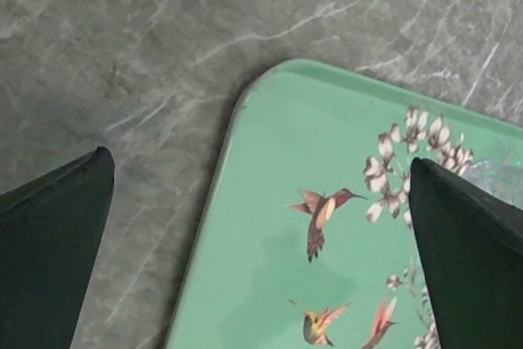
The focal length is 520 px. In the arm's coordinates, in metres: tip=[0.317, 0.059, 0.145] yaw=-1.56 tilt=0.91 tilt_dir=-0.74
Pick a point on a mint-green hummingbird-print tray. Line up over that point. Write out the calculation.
Mint-green hummingbird-print tray: pixel (303, 321)
Going straight down, the gripper lands at: (86, 85)
Offset right in the image ≈ 0.148 m
Offset up in the image ≈ -0.207 m
Image right, in the arm's axes = (cos(yaw), sin(yaw)) = (cos(-1.56), sin(-1.56)) = (0.011, -1.000)
Image up, in the arm's axes = (-sin(yaw), cos(yaw)) = (1.000, 0.011)
Move = offset right × image right + offset up × image up = 0.148 × (0.011, -1.000) + (-0.207) × (1.000, 0.011) = (-0.205, -0.150) m
Goal = tip + move = (0.317, 0.059) + (-0.205, -0.150) = (0.112, -0.091) m
Length of the move = √((-0.205)² + (-0.150)²) = 0.254 m
Lined up before the move (within 0.02 m)? 0.254 ≥ 0.02, so no
